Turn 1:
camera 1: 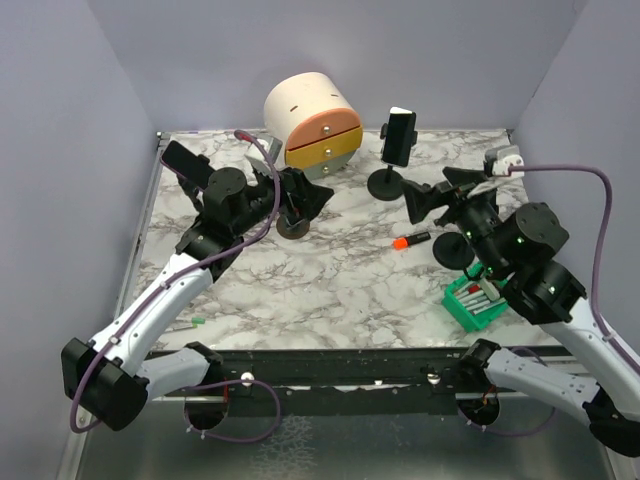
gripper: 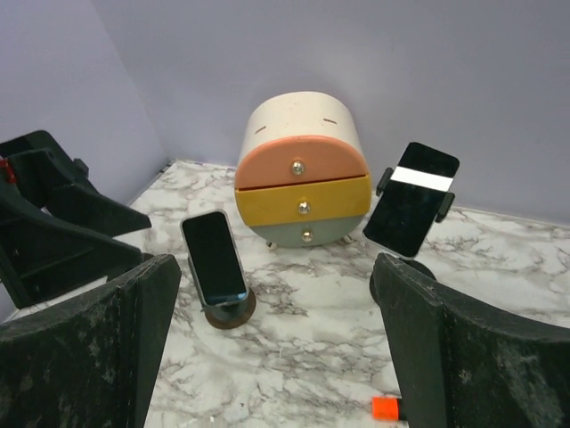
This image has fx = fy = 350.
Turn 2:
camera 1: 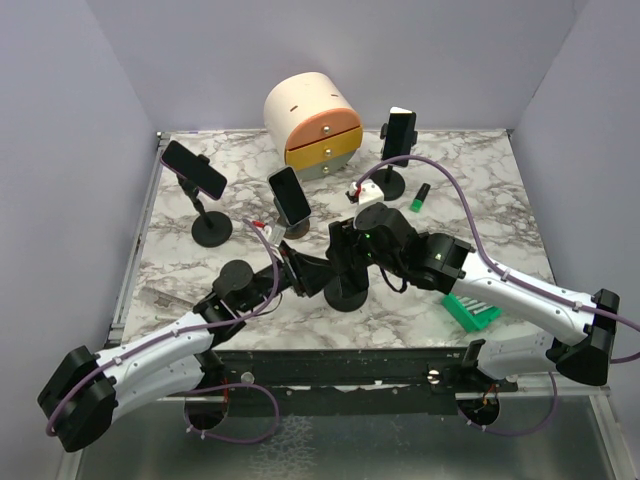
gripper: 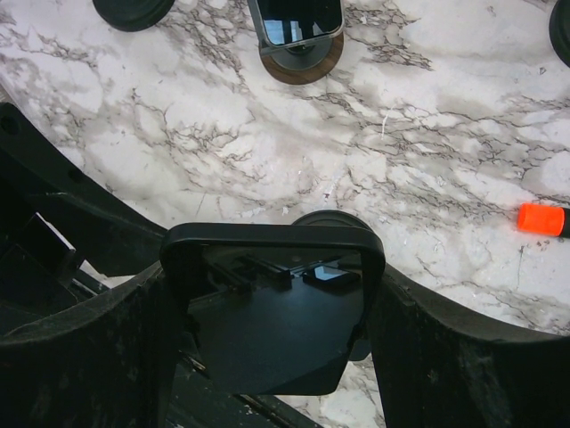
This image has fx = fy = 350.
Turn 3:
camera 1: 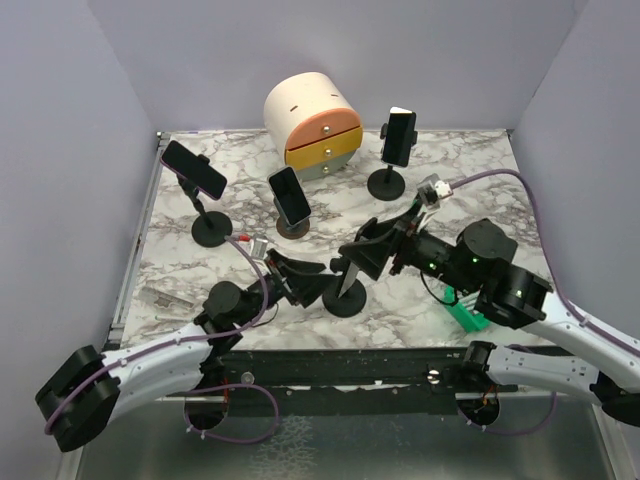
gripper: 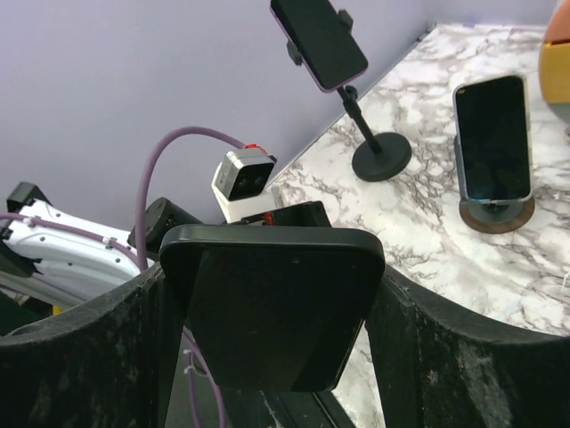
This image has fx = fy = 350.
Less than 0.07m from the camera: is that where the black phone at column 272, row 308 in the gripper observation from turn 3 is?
No
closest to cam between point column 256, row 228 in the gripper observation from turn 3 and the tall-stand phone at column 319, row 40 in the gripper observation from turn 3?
Point column 256, row 228 in the gripper observation from turn 3
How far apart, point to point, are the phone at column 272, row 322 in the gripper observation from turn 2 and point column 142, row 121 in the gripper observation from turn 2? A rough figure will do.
0.36m
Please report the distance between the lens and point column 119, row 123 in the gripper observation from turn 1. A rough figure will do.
0.88m
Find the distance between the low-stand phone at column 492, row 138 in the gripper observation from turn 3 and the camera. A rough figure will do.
0.41m
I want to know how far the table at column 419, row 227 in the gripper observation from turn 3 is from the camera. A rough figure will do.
0.54m
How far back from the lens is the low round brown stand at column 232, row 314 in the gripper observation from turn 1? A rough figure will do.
0.60m
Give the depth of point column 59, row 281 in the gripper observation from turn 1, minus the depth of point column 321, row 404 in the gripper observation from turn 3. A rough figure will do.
-0.21m
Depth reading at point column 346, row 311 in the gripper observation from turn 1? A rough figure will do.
0.59m
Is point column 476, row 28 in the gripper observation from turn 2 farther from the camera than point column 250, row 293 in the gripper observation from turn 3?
Yes
